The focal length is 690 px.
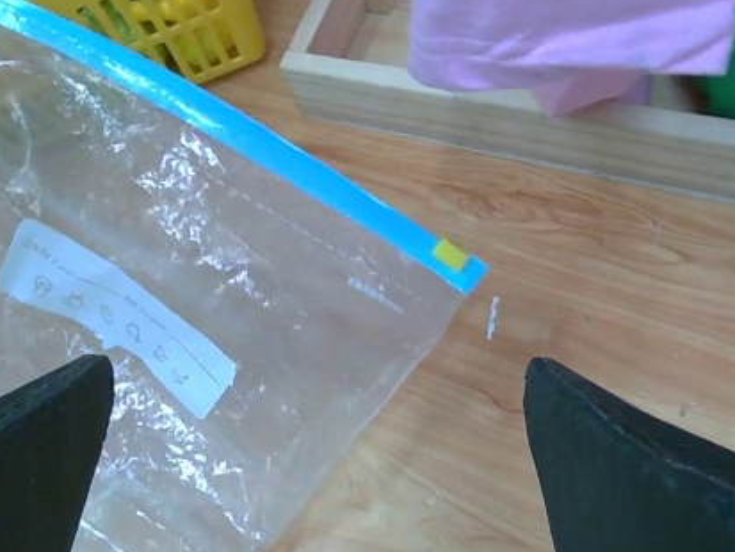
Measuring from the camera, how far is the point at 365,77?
16.50 inches

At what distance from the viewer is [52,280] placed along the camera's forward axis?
318 mm

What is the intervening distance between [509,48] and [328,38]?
0.883 ft

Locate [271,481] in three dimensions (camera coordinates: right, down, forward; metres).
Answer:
(-0.050, 0.106, 0.354)

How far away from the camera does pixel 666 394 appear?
14.02 inches

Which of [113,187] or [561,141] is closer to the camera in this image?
[113,187]

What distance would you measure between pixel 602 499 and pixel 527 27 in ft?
0.49

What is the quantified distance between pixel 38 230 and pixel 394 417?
0.672 ft

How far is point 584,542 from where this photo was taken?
0.374 feet

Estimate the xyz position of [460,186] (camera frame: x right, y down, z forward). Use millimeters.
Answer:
(57, -56, 434)

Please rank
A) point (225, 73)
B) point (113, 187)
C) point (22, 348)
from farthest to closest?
point (225, 73), point (22, 348), point (113, 187)

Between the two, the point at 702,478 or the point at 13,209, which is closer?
the point at 702,478

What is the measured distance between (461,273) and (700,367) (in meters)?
0.19

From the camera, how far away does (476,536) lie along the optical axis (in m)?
0.35

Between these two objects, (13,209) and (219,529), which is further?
(219,529)

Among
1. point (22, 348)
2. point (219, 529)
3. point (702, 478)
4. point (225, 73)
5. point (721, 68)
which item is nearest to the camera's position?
point (702, 478)

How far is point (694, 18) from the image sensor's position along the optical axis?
19.9 centimetres

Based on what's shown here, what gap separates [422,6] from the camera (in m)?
0.22

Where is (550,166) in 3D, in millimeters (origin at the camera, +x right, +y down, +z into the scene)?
(111, -66, 424)

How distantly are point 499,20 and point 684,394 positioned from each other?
23.3 cm

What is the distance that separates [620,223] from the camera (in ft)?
1.31

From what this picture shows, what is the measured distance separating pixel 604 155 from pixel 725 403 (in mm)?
147

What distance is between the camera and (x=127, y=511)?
35.7cm
